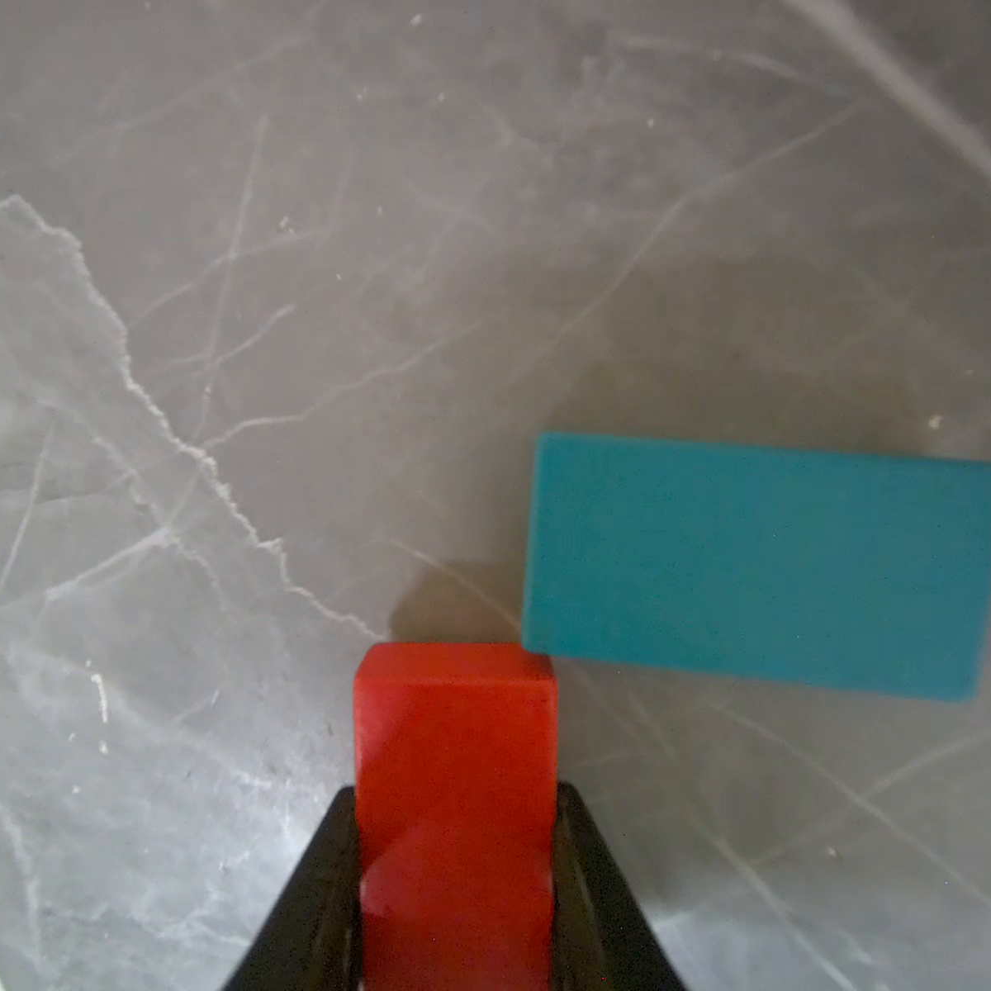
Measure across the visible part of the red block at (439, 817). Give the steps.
Physical size ≈ 2.7 cm
Edge pixels: (357, 817), (554, 817)
Size in the image = 554 - 357 = 197 px
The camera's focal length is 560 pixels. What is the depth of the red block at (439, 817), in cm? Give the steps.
Distance from the camera = focal length × physical size / size in the image = 560 × 2.7 / 197 = 7.7 cm
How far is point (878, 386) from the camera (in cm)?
8.0
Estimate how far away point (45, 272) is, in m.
0.095
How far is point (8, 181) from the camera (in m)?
0.094
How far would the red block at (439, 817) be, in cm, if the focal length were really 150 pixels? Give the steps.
Distance from the camera = focal length × physical size / size in the image = 150 × 2.7 / 197 = 2.1 cm
